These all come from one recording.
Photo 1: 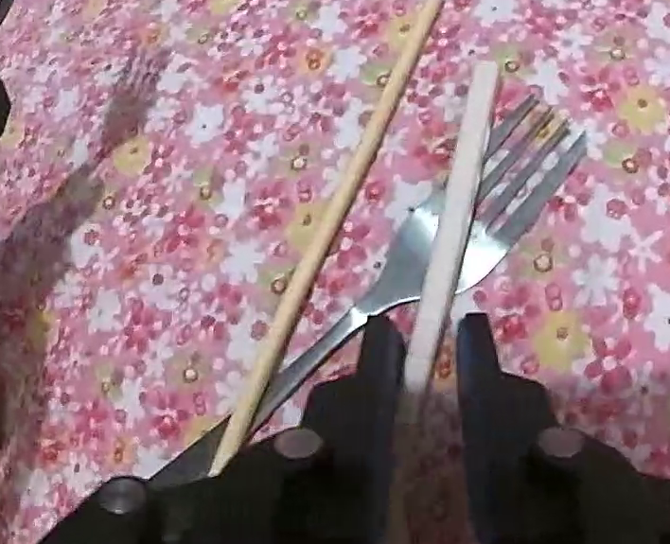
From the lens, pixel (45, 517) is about 150 mm away.
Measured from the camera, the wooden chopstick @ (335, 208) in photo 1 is 144 mm away.
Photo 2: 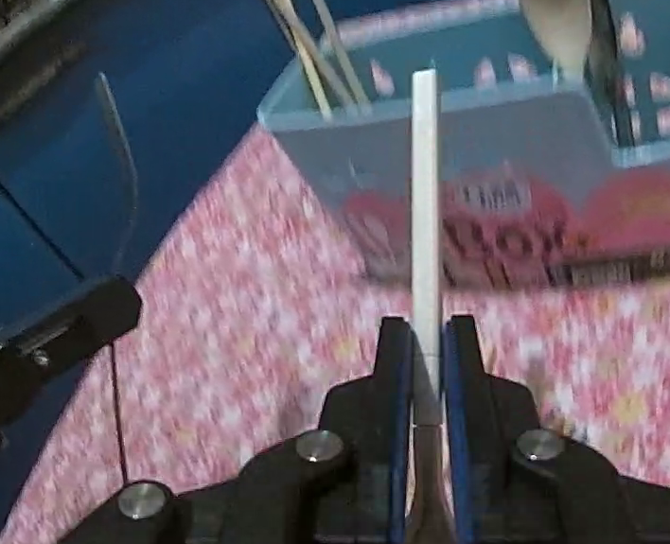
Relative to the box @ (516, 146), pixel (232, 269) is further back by 189 mm.
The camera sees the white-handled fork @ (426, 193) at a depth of 137 mm.
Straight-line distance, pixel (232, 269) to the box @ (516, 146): 236 mm.
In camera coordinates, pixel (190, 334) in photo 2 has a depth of 365 mm.
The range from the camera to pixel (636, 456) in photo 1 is 107 mm.
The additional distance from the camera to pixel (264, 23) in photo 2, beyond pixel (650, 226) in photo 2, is 447 mm.
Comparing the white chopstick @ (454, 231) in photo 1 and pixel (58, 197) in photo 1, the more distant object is pixel (58, 197) in photo 1.
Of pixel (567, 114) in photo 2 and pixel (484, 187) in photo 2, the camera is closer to pixel (567, 114) in photo 2.
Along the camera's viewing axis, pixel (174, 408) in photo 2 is 324 mm out.
